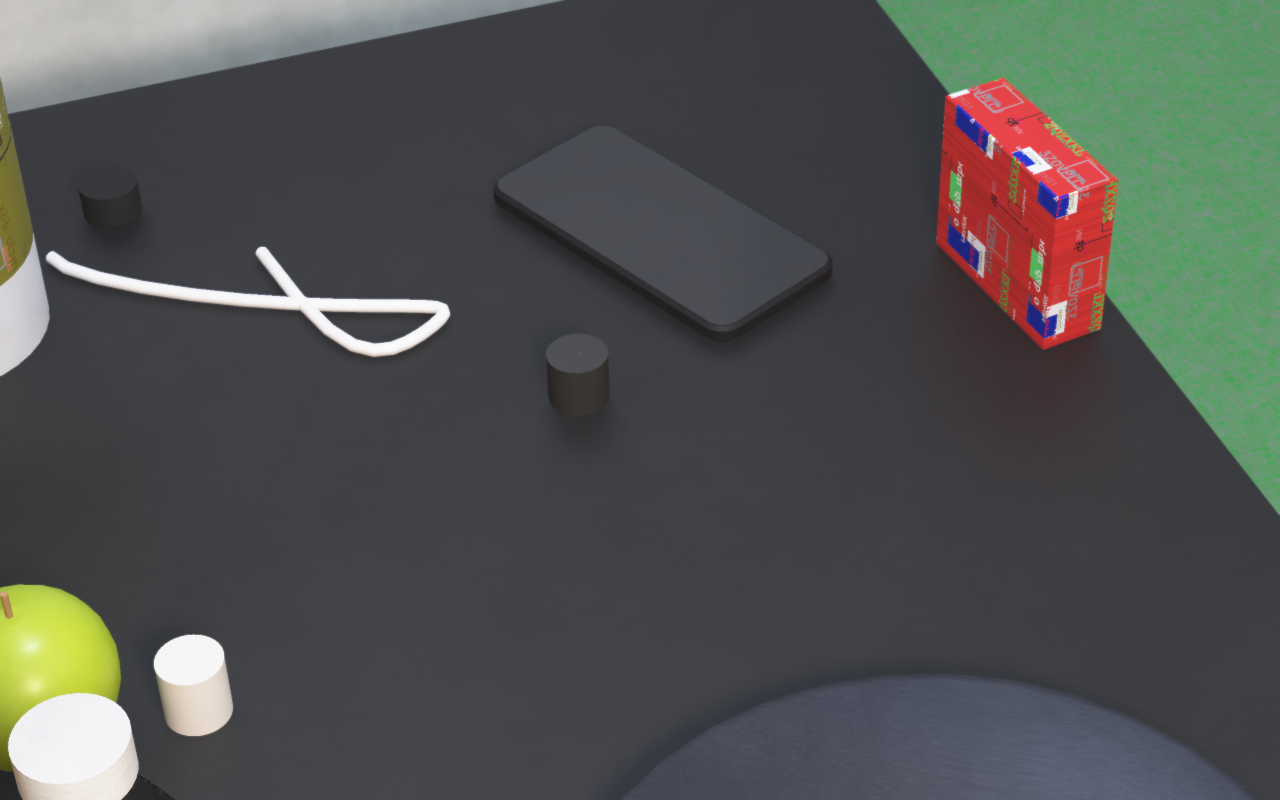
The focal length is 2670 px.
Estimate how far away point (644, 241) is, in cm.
110.9
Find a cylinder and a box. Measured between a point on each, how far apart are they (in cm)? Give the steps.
Cylinder: at (578, 374), depth ≈ 102.5 cm
Box: at (1025, 212), depth ≈ 103.9 cm
Difference across the image ≈ 18.5 cm
Depth difference = 103.9 - 102.5 = 1.4 cm
Total distance = sqrt(difference across the image^2 + depth difference^2) = sqrt(18.5^2 + 1.4^2) = 18.6 cm
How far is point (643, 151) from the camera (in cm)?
115.8
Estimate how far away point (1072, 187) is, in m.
1.018
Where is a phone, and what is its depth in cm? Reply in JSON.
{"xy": [663, 232], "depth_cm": 111.3}
